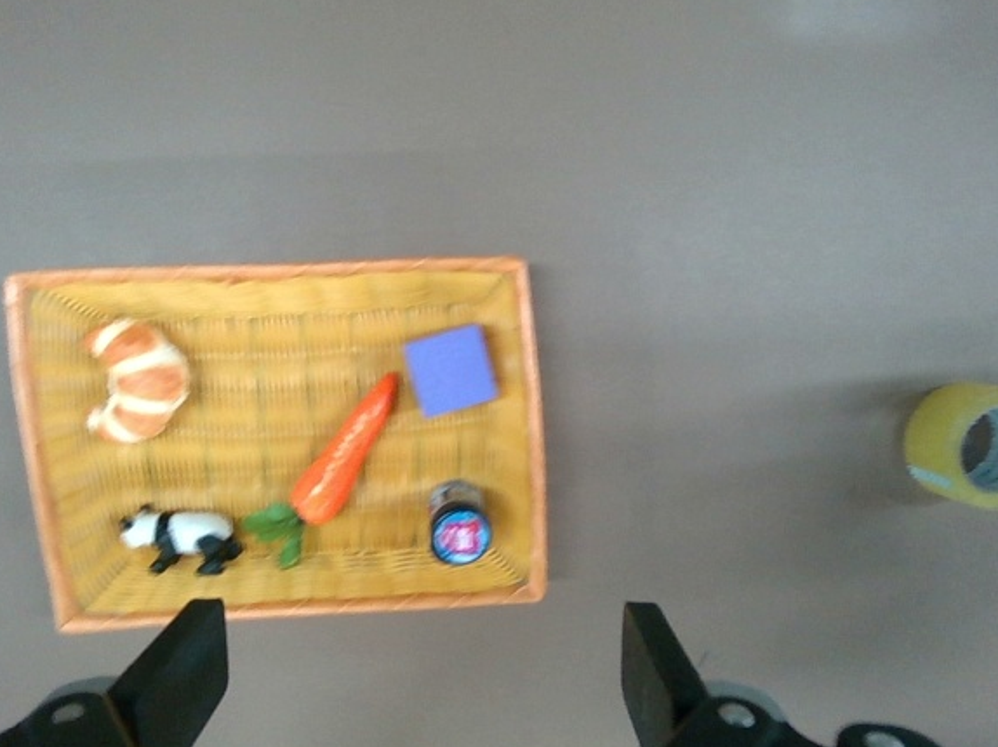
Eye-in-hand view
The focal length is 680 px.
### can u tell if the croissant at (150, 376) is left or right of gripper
Looks like left.

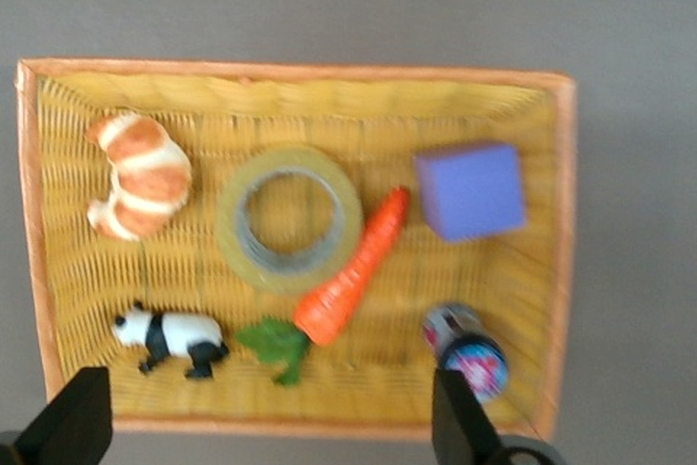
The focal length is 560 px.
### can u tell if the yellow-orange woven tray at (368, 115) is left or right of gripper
Looks like right.

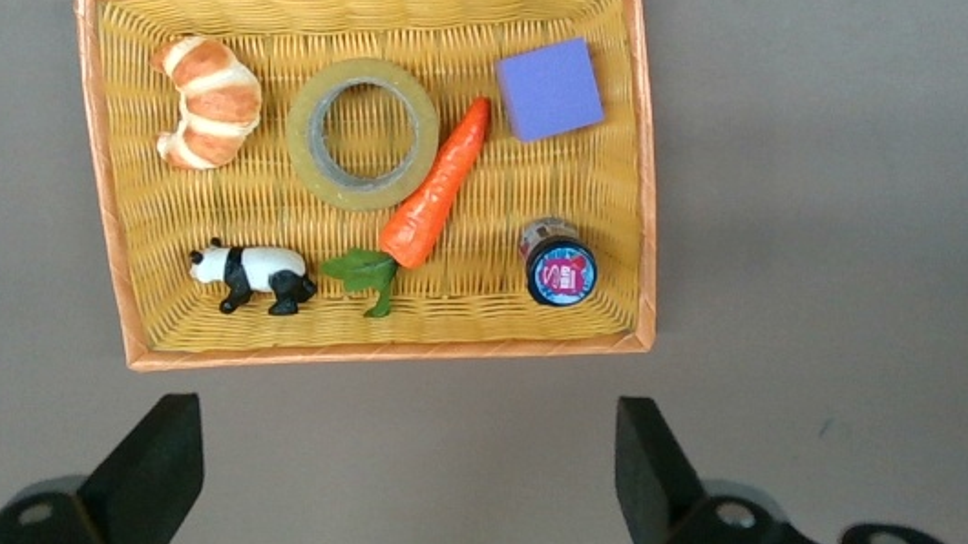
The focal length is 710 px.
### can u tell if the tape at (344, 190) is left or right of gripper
Looks like left.

